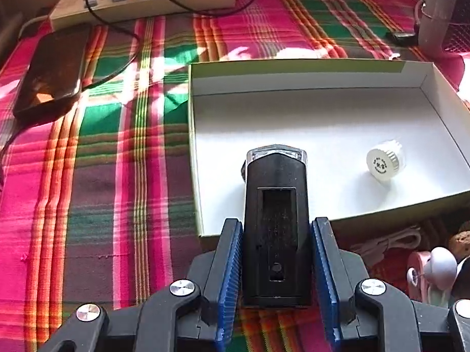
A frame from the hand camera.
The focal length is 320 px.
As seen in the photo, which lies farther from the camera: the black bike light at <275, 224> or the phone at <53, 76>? The phone
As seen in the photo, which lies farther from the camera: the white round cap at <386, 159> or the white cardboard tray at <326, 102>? The white cardboard tray
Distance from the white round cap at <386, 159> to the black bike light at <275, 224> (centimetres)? Approx. 13.2 centimetres
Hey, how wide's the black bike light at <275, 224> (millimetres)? Approx. 24 millimetres
